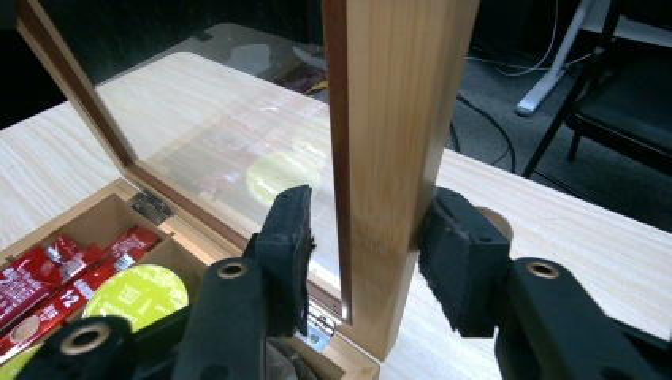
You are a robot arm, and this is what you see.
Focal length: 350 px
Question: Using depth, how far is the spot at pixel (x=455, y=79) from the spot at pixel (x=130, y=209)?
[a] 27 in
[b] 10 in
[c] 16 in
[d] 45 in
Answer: [b] 10 in

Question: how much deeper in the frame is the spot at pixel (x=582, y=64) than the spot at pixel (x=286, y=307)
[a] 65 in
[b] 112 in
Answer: [a] 65 in

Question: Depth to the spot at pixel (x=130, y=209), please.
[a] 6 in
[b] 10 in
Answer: [b] 10 in

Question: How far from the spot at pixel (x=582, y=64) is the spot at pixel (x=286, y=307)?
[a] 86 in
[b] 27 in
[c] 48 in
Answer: [a] 86 in

